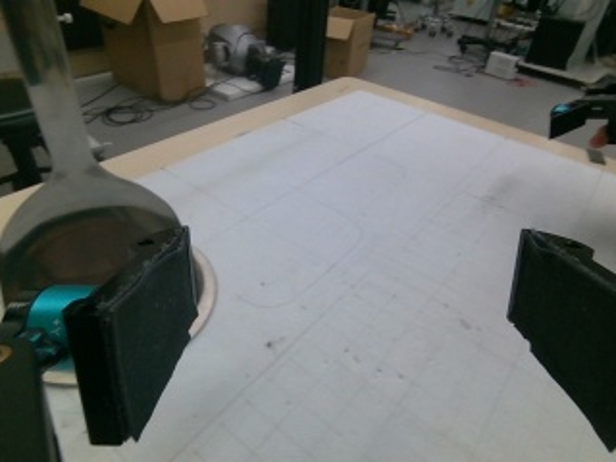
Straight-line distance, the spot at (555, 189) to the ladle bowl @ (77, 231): 0.497 meters.
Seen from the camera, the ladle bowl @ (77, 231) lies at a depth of 0.200 meters.
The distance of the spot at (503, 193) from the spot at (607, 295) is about 0.438 meters.
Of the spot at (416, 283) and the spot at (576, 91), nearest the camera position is the spot at (416, 283).
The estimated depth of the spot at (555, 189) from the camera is 0.488 meters.
